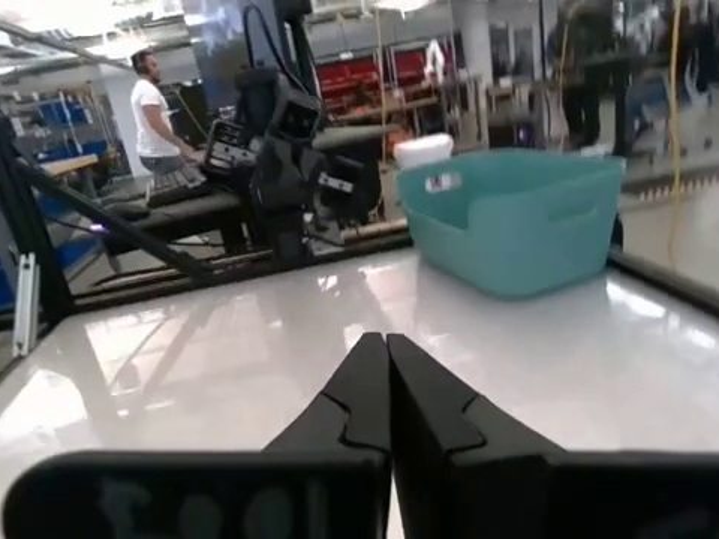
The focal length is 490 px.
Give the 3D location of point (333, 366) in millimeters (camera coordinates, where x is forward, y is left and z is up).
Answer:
(467, 26, -94)

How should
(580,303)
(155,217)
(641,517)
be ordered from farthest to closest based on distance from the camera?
(155,217), (580,303), (641,517)

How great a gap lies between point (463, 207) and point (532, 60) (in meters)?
3.669

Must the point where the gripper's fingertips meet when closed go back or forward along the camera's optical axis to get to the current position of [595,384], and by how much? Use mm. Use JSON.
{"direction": "forward", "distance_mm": 274}

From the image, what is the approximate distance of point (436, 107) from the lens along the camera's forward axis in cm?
409.4

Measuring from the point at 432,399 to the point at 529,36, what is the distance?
4.335 meters

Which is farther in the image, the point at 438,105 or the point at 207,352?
the point at 438,105

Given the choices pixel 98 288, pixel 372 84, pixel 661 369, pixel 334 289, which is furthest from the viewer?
pixel 372 84

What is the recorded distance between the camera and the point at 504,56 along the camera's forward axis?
12.792 feet

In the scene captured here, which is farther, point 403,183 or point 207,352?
point 403,183

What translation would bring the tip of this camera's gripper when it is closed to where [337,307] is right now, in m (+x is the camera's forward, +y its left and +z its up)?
(0.485, 0.032, -0.028)

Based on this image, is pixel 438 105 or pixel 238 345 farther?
pixel 438 105

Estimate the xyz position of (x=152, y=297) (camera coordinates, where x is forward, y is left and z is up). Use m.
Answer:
(0.737, 0.325, -0.043)

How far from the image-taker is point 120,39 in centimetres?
378.3

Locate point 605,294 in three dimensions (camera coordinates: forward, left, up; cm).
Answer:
(51.8, -25.8, -2.6)

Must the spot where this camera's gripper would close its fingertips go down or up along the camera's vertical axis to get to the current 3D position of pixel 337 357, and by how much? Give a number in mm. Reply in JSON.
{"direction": "down", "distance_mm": 68}

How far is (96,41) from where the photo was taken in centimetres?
375.2

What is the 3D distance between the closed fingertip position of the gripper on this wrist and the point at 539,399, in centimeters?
31.1

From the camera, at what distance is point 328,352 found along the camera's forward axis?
1.617 ft

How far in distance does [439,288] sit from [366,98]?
3.613 metres

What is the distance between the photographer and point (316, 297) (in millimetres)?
635

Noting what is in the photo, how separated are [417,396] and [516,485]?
0.103ft

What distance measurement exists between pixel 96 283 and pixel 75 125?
3824mm

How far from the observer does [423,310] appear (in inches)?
21.59

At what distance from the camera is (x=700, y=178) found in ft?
11.225

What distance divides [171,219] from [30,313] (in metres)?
0.438

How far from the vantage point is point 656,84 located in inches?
140.29
